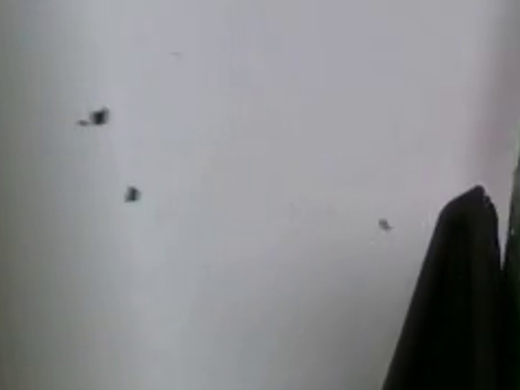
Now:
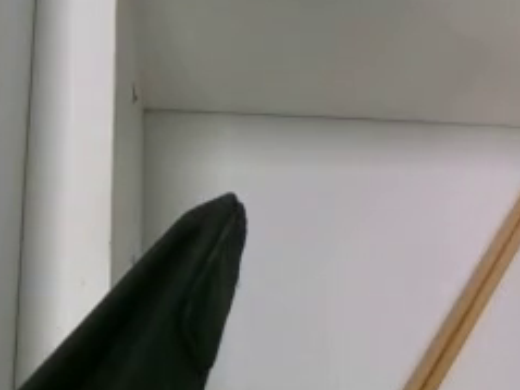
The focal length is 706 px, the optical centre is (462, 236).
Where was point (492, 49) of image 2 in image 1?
out of view
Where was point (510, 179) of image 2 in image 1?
out of view
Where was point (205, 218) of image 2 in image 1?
on the gripper
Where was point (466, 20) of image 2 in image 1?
out of view
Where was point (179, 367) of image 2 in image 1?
on the gripper
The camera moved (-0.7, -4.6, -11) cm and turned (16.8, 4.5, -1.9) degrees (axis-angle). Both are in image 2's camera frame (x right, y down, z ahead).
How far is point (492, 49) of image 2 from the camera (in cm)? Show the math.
Match in image 1: out of view, so can't triangulate
Depth by eye ≈ 29.3 cm
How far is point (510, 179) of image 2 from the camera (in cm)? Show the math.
Match in image 1: out of view, so can't triangulate
Depth by eye ≈ 35.5 cm
